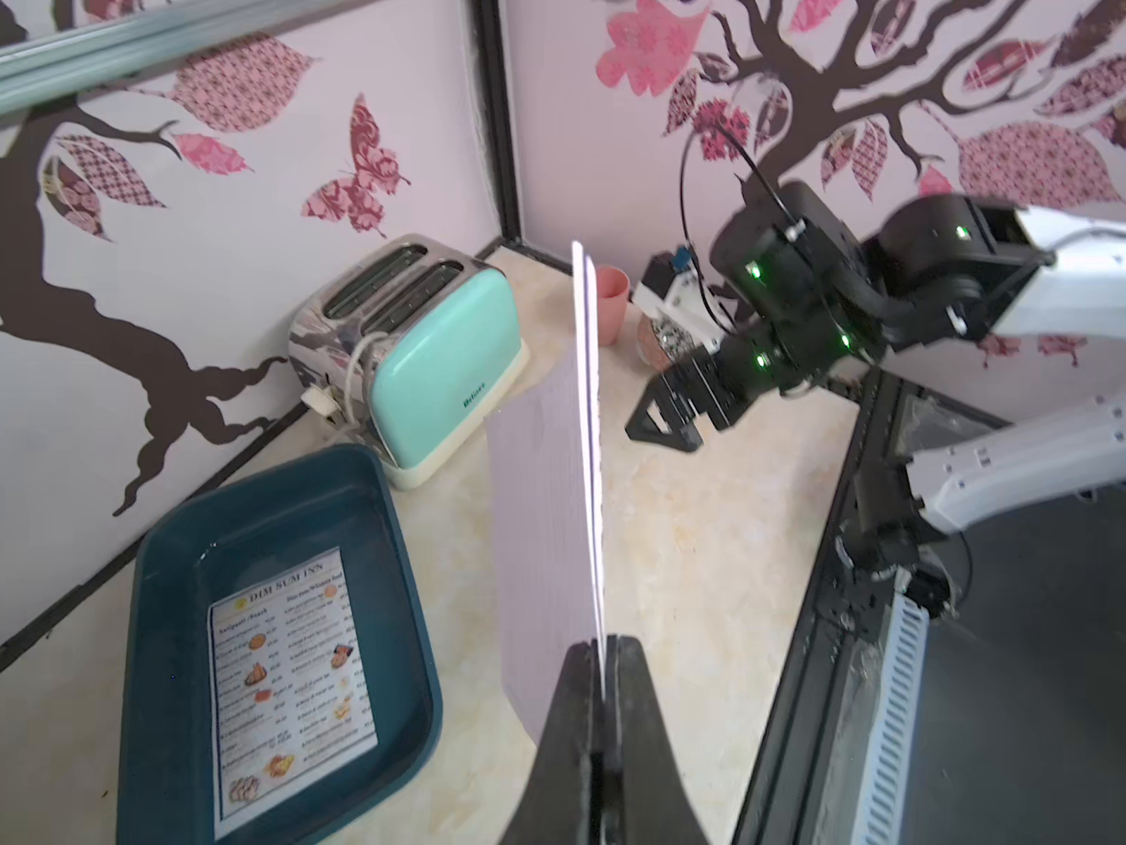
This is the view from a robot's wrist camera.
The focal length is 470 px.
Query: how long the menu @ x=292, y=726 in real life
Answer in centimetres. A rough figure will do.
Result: 21 centimeters
